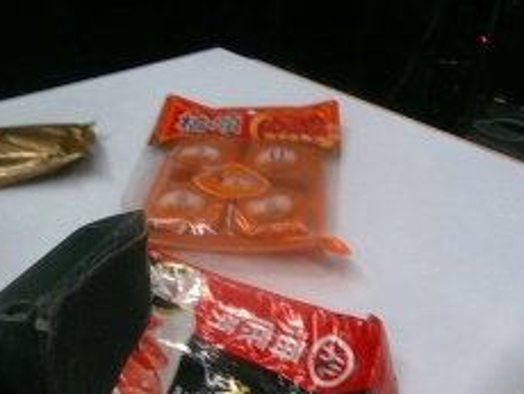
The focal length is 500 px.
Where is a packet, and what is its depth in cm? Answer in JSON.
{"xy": [238, 190], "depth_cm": 38.9}
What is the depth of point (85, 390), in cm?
7.0
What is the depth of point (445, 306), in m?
0.331
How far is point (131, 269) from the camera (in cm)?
8.2
